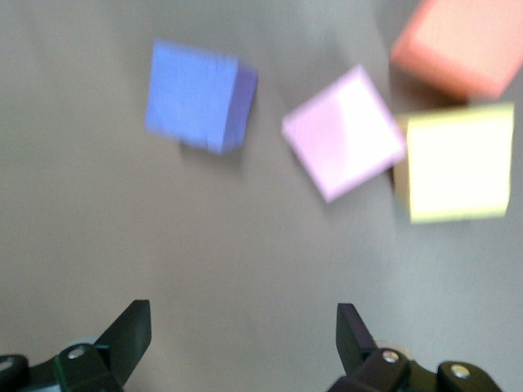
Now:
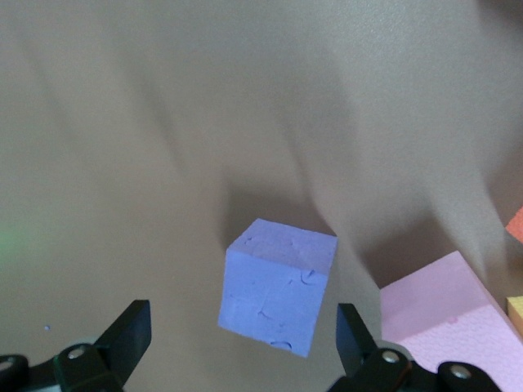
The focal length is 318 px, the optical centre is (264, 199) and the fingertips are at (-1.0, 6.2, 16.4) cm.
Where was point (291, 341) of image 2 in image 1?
[207, 129]
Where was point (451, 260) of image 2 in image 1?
[352, 74]
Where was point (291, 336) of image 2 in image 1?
[207, 124]
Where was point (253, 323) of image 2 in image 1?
[176, 115]
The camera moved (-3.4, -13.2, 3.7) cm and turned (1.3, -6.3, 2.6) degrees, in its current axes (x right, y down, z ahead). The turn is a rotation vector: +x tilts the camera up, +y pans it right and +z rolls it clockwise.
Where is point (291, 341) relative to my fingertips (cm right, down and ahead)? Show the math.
In image 1: (207, 129)
Lens distortion: small
Corrected for the turn = (207, 129) rotated by (-1.3, 6.3, -2.6) degrees = (240, 139)
Shift in y = 139 − 341 = -202 px
Pixels from centre = 139 − 199 = -60 px
Depth = (focal length × move down − pixels from centre × move ahead) ÷ shift = (318 × (-13.2) − (-60) × 3.7) ÷ (-202) = (-4197.6 − (-222)) ÷ (-202) = -3975.6 ÷ (-202) = 19.7 cm
Right of the camera = (x − centre x) × depth ÷ focal length = (291 − 264) × 19.7 ÷ 318 = 1.7 cm
Down from the camera = (y − centre y) × depth ÷ focal length = (341 − 199) × 19.7 ÷ 318 = 8.8 cm
Offset = (right, down, depth) − fingertips = (1.7, 8.8, 19.7) − (-1.0, 6.2, 16.4) = (2.7, 2.6, 3.3) cm
If I closed now, would that point be between the fingertips? no
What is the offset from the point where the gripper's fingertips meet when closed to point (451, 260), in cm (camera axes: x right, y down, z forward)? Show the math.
In image 1: (352, 74)
Lens distortion: small
Corrected for the turn = (352, 74) rotated by (-1.3, 6.3, -2.6) degrees = (384, 73)
Shift in y = 73 − 260 = -187 px
Pixels from centre = 73 − 199 = -126 px
Depth = (focal length × move down − pixels from centre × move ahead) ÷ shift = (318 × (-13.2) − (-126) × 3.7) ÷ (-187) = (-4197.6 − (-466.2)) ÷ (-187) = -3731.4 ÷ (-187) = 20.0 cm
Right of the camera ≈ 12.0 cm
Down from the camera ≈ 3.8 cm
Offset = (right, down, depth) − fingertips = (12.0, 3.8, 20.0) − (-1.0, 6.2, 16.4) = (13.0, -2.4, 3.6) cm
If I closed now, would that point be between the fingertips? no
